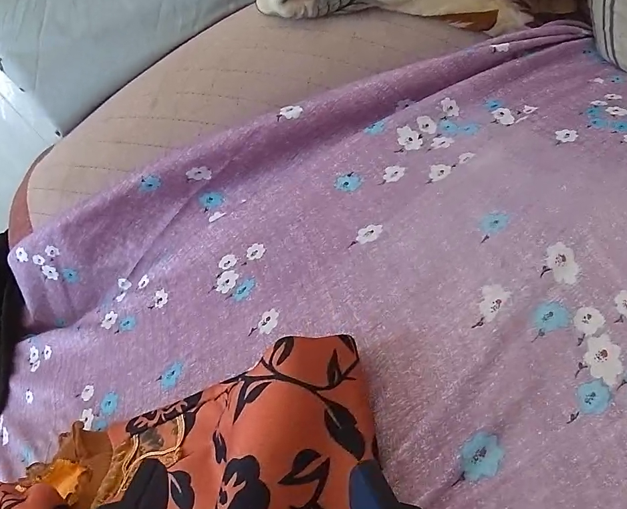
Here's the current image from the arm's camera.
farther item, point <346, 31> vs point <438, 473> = Point <346, 31>
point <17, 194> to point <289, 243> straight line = 47 centimetres
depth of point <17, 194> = 52 centimetres
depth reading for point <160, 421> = 25 centimetres
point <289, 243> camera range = 36 centimetres
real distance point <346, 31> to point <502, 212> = 27 centimetres
